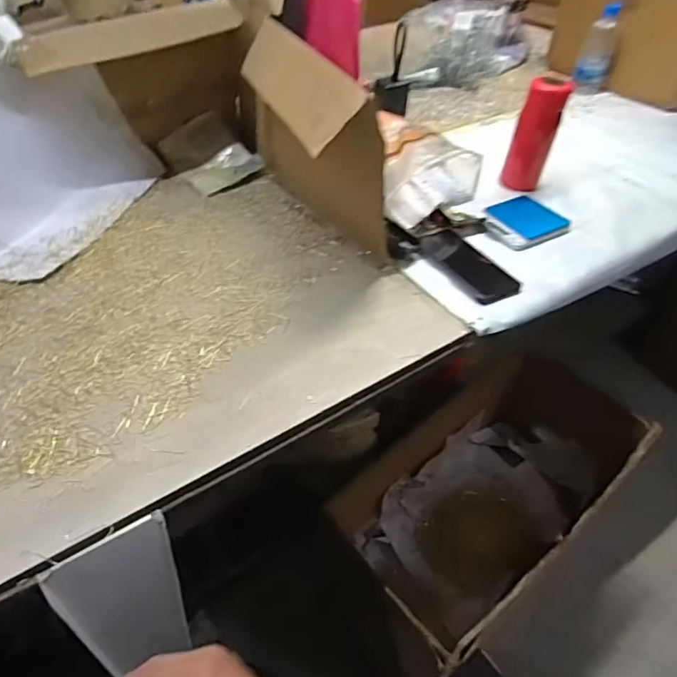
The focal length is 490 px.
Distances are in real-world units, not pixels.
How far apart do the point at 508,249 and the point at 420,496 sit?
0.59 metres

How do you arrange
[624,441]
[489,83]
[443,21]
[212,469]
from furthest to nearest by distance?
[443,21] > [489,83] > [624,441] > [212,469]

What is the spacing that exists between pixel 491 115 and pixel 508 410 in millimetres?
711

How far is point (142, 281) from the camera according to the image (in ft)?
2.34

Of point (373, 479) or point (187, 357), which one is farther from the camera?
point (373, 479)

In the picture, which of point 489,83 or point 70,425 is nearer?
point 70,425

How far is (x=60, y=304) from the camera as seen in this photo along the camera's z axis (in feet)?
2.21

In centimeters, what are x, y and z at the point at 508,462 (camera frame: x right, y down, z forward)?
(39.2, 28.9, 117.5)

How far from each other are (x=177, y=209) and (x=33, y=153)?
247mm

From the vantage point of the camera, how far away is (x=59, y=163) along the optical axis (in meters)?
0.82

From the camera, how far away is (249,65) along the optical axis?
0.77 m

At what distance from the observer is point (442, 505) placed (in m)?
1.11

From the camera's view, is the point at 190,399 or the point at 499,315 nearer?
the point at 190,399

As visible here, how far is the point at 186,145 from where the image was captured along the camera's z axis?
905mm

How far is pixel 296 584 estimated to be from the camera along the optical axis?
3.011ft

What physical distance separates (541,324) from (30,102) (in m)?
1.11

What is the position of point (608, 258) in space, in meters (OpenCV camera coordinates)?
(0.406, -0.121, 0.775)

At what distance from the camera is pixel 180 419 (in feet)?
1.79

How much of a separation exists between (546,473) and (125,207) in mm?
1082

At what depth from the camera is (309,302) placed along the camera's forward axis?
685 millimetres

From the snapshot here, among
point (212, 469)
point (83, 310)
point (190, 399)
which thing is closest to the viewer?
point (212, 469)

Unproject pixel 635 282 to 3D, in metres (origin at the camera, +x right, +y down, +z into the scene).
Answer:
(0.902, -0.172, 1.568)

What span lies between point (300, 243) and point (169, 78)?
43.5cm
